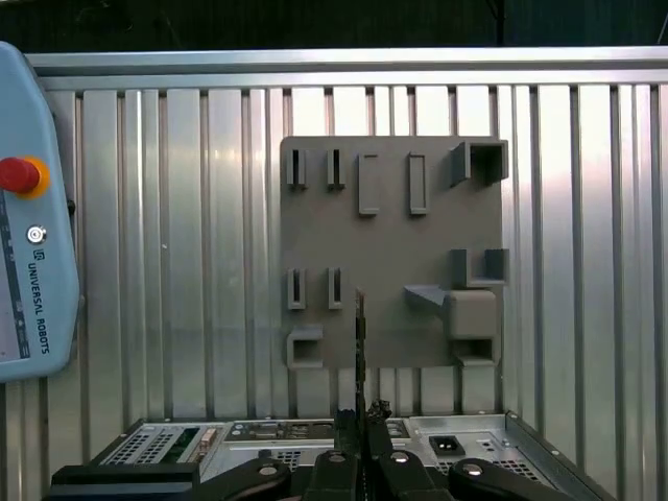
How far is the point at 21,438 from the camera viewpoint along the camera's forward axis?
15.24 inches

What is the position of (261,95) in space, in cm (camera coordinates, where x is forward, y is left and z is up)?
(39.1, 6.7, 15.2)

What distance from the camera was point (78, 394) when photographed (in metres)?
0.39

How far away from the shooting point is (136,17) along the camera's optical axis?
3.749 ft

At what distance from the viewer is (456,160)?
0.37m

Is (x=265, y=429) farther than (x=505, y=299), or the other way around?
(x=505, y=299)

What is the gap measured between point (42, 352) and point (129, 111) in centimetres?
23.1

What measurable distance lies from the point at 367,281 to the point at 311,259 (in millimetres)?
56

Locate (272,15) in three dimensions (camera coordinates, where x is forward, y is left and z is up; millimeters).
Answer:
(1162, 169, 683)

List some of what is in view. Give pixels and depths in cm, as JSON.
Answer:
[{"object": "grey plate", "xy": [397, 252], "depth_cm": 38.7}, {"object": "light-blue control pendant", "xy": [26, 262], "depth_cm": 35.2}]

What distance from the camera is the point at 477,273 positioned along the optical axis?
38.5 centimetres

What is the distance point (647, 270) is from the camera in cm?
39.7

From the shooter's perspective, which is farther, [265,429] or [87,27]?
[87,27]

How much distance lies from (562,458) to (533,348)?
115mm

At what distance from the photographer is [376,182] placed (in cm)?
37.7

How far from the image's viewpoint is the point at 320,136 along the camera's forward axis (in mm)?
390

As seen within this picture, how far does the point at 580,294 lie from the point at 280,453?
1.025ft

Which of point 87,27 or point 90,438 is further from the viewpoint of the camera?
point 87,27
